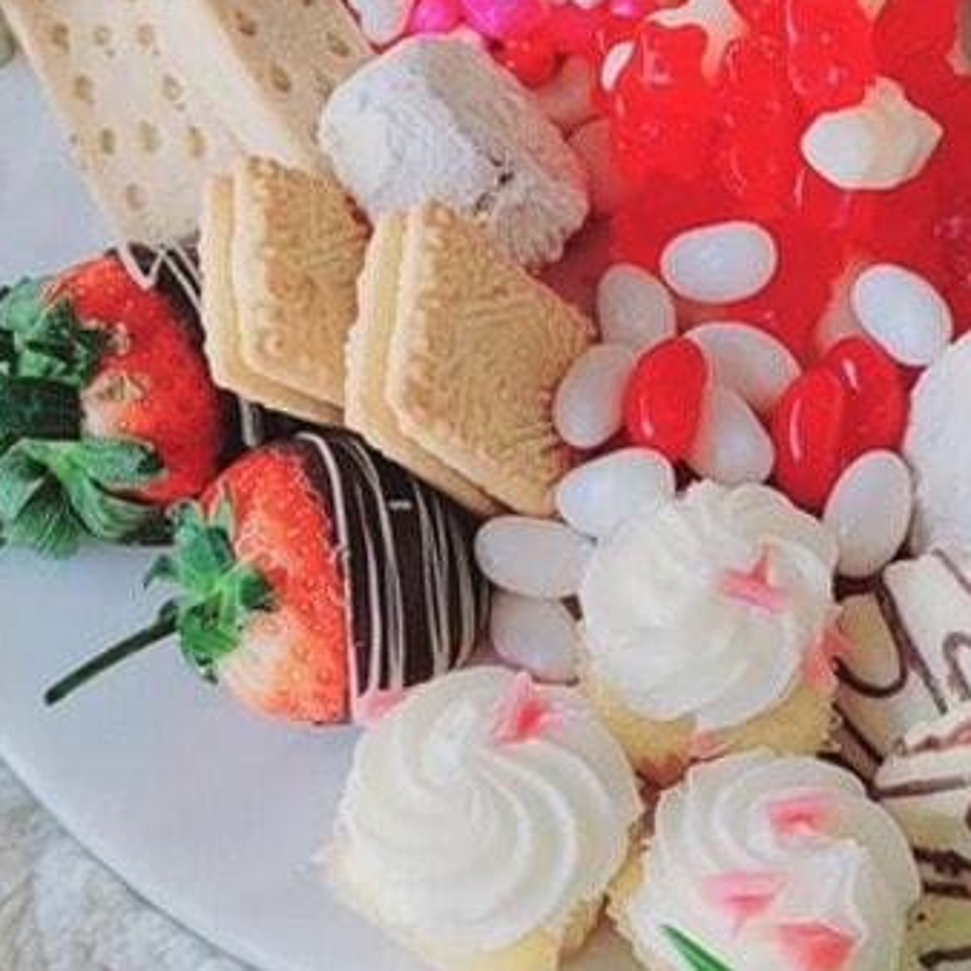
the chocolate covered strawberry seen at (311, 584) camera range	69.4 cm.
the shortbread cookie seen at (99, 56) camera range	76.9 cm.
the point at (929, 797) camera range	69.0 cm.
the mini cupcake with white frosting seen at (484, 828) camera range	67.0 cm.
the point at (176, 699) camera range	72.7 cm.
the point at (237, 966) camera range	71.8 cm.
